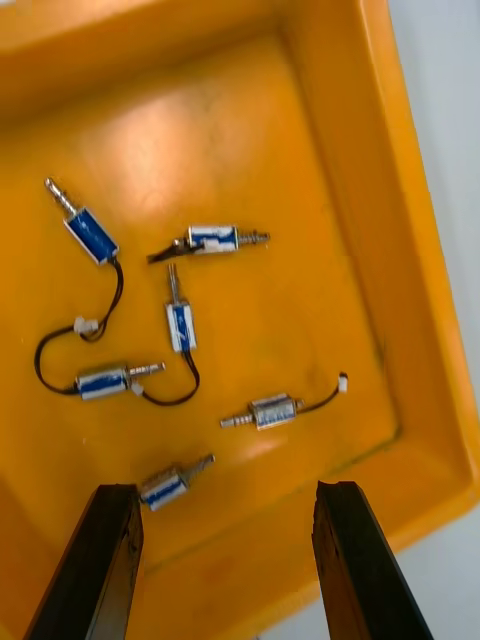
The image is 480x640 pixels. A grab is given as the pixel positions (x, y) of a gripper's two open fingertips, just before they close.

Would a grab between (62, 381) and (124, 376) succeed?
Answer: No

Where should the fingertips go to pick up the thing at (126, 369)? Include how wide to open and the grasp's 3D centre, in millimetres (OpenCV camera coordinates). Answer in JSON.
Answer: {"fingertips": [[115, 347], [115, 408]], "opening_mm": 40, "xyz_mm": [-72, 43, 247]}

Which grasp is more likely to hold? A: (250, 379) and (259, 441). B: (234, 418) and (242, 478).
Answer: A

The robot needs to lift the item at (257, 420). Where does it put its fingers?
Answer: [[251, 389], [261, 431]]

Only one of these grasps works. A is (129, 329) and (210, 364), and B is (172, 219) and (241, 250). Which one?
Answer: B

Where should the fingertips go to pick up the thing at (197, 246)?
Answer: [[206, 354], [229, 216]]

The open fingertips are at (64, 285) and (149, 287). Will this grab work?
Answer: No

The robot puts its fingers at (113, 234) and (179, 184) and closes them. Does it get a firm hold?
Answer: No

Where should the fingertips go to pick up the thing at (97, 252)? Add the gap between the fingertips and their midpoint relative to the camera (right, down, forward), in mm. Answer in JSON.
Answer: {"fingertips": [[53, 240], [105, 199]], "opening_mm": 38, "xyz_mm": [-86, -51, 222]}

